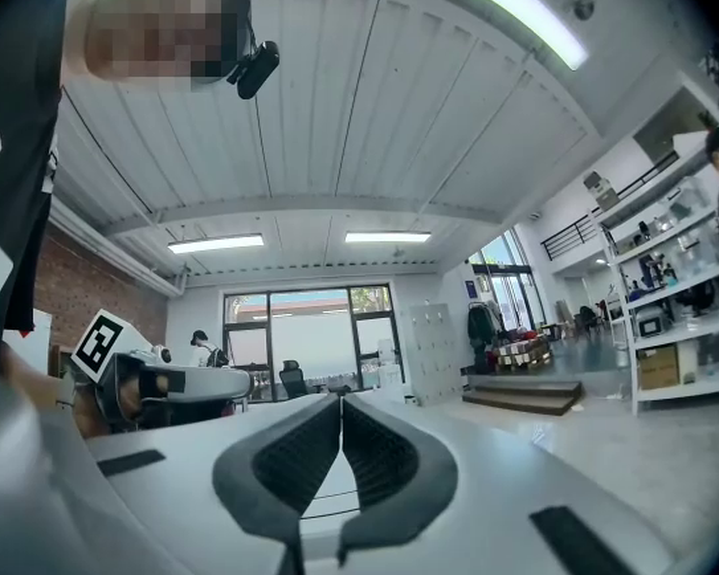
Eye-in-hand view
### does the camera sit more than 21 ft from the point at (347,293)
no

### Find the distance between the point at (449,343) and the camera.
11.3 ft

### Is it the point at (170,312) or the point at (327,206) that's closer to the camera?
the point at (327,206)

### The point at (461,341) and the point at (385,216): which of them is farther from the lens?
the point at (461,341)

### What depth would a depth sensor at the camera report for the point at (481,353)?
11.8 ft

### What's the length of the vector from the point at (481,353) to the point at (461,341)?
1.6 ft

